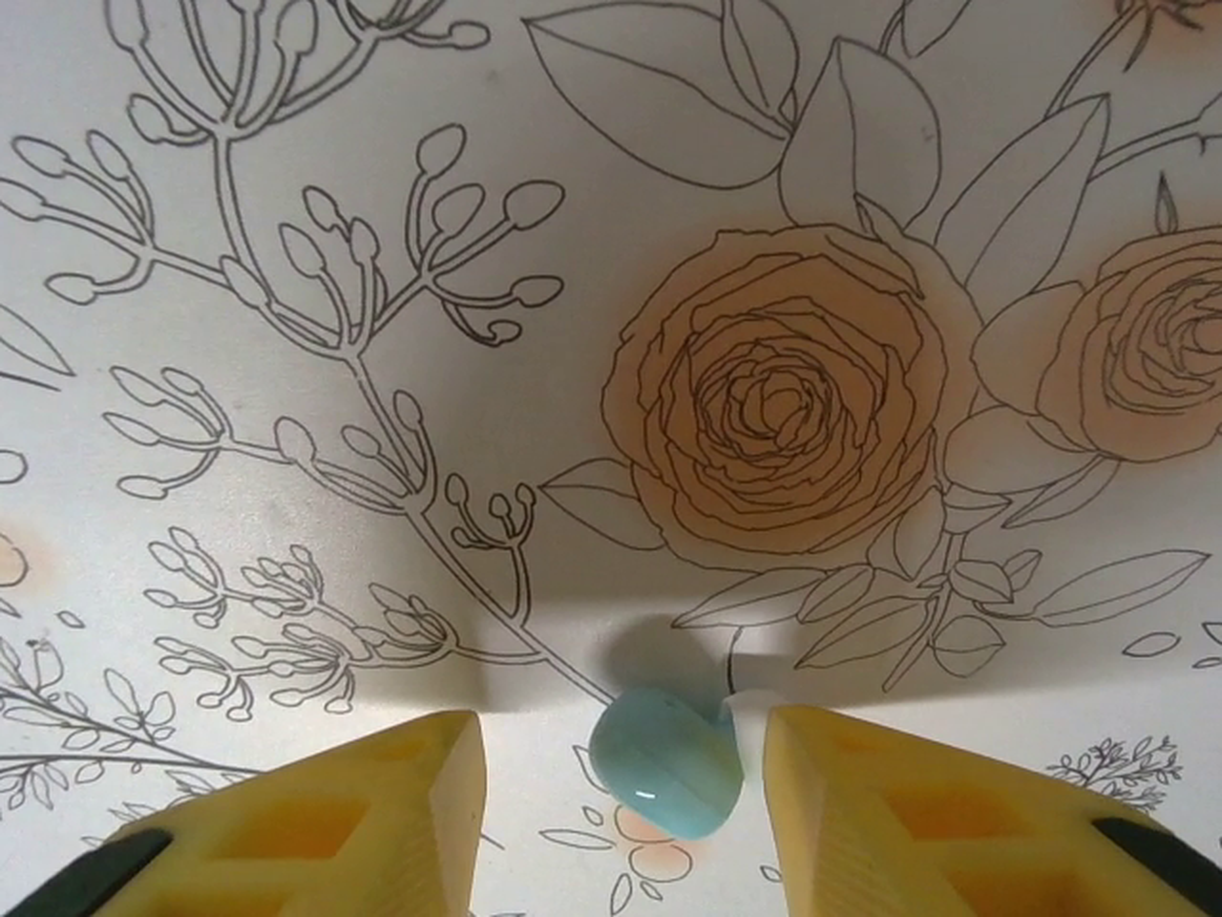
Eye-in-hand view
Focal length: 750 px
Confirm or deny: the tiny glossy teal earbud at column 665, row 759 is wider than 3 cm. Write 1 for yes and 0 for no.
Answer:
0
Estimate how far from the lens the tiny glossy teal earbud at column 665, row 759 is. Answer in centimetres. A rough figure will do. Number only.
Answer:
9
